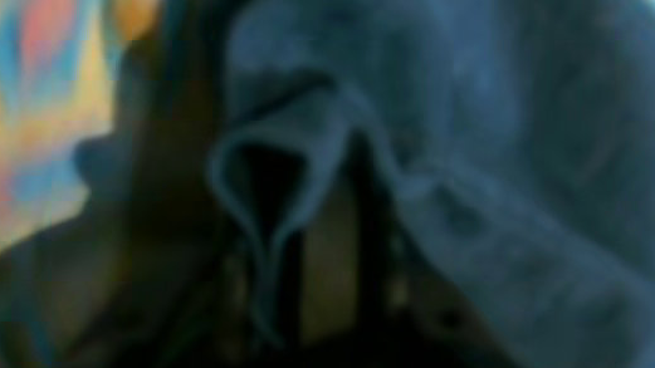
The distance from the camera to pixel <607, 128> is 14.4 cm.
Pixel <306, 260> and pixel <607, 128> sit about 8.0 cm from each other.
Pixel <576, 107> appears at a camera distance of 14.2 cm.
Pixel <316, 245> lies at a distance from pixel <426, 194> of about 4.3 cm.
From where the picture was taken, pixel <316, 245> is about 9.7 cm away.
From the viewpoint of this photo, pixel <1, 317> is 12.4 cm away.
